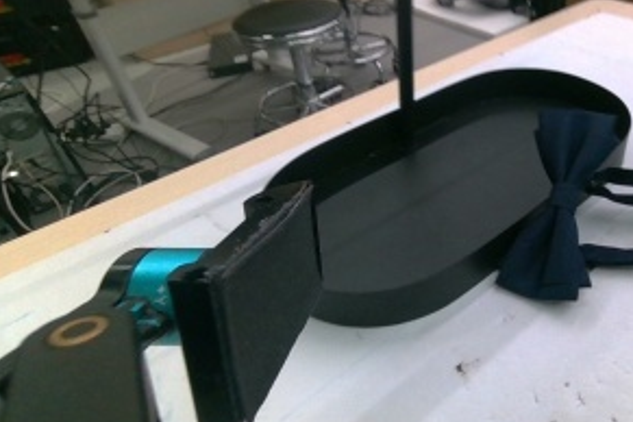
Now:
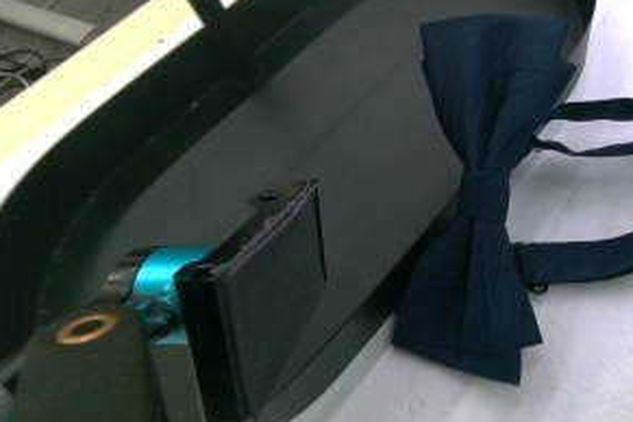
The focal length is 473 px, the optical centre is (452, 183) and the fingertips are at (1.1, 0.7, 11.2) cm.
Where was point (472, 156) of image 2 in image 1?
[560, 174]
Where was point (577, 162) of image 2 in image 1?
[616, 210]
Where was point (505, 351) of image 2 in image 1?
[570, 281]
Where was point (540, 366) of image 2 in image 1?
[587, 307]
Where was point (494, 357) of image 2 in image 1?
[562, 285]
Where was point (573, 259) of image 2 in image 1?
[611, 253]
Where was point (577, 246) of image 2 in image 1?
[614, 249]
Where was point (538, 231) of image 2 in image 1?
[590, 240]
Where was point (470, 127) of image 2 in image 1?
[561, 160]
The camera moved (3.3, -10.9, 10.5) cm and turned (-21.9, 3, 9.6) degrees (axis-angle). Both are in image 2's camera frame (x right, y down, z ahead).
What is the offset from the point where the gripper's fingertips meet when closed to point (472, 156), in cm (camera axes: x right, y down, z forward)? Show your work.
Same point in image 1: (560, 174)
Lens distortion: small
With the camera's turn undone = (560, 174) rotated by (21.9, -3, -9.6) degrees = (523, -34)
Shift in y = -34 - 156 = -190 px
Pixels from centre = -34 - 183 = -217 px
Depth = (focal length × move down - pixels from centre × move ahead) / shift = (473 × (-10.9) - (-217) × 10.5) / (-190) = (-5155.7 - (-2278.5)) / (-190) = -2877.2 / (-190) = 15.1 cm
Right of the camera = (x - centre x) × depth / focal length = (472 - 452) × 15.1 / 473 = 0.6 cm
Down from the camera = (y - centre y) × depth / focal length = (156 - 183) × 15.1 / 473 = -0.9 cm
From the fingertips = (right, down, depth) - fingertips = (0.6, -0.9, 15.1) - (1.1, 0.7, 11.2) = (-0.5, -1.6, 3.9) cm
Between the fingers? no
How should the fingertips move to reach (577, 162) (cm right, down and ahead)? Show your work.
Same point in image 1: (616, 210)
Lens distortion: small
With the camera's turn undone = (616, 210) rotated by (21.9, -3, -9.6) degrees = (585, -2)
Shift in y = -2 - 162 = -164 px
Pixels from centre = -2 - 183 = -185 px
Depth = (focal length × move down - pixels from centre × move ahead) / shift = (473 × (-10.9) - (-185) × 10.5) / (-164) = (-5155.7 - (-1942.5)) / (-164) = -3213.2 / (-164) = 19.6 cm
Right of the camera = (x - centre x) × depth / focal length = (577 - 452) × 19.6 / 473 = 5.2 cm
Down from the camera = (y - centre y) × depth / focal length = (162 - 183) × 19.6 / 473 = -0.9 cm
From the fingertips = (right, down, depth) - fingertips = (5.2, -0.9, 19.6) - (1.1, 0.7, 11.2) = (4.1, -1.6, 8.4) cm
Between the fingers? no
